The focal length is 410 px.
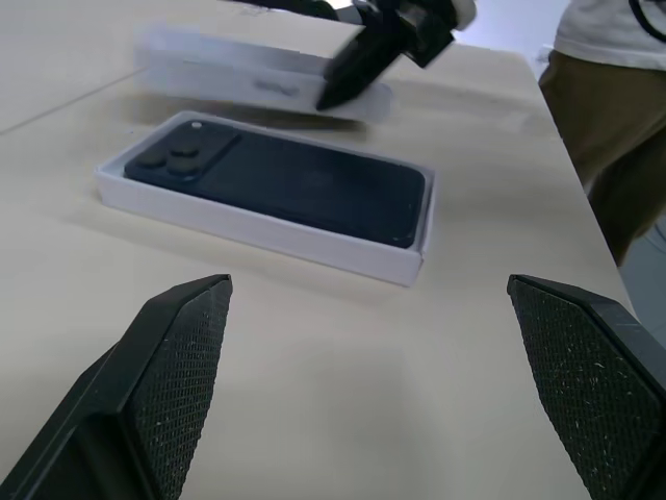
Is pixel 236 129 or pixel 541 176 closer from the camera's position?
pixel 236 129

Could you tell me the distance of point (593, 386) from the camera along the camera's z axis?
0.070 metres

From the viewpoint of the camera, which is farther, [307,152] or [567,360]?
[307,152]

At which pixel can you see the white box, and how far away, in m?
(260,225), 0.197 m

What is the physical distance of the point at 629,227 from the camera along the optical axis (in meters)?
0.936

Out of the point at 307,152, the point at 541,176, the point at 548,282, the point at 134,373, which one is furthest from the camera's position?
the point at 541,176

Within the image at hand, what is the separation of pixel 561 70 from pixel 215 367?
34.38 inches

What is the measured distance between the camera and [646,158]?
86.2 cm

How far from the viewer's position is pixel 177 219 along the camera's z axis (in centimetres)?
21.1

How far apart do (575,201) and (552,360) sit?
0.813ft

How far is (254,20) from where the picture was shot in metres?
0.585

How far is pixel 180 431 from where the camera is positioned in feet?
0.230

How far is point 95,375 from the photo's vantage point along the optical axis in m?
0.062

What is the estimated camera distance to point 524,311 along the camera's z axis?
0.095 m

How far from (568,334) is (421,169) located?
19.0 centimetres

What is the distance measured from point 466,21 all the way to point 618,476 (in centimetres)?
25.8

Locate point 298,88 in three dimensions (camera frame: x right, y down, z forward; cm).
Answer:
(-2.4, -11.3, 28.5)

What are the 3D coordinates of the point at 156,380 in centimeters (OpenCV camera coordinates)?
(-2.7, 2.0, 6.3)
